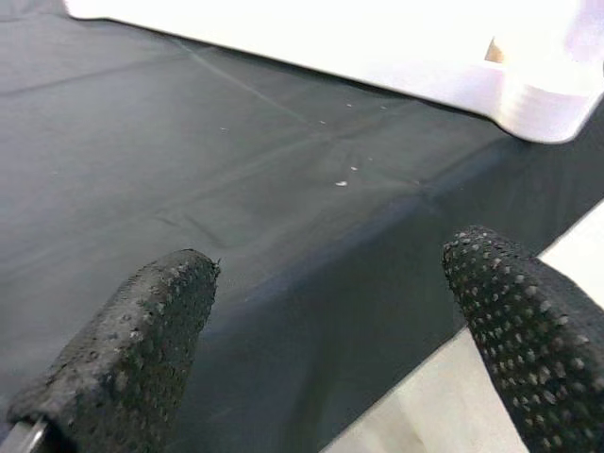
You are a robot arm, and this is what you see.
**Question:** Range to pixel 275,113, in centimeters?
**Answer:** 26.3 centimeters

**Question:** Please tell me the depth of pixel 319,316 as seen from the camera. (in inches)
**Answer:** 7.0 inches

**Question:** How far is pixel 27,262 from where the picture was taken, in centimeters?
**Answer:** 15.9 centimeters

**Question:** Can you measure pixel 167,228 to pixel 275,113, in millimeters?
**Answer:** 124 millimeters

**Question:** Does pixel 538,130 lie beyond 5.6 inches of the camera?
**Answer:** yes

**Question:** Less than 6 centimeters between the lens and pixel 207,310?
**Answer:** no

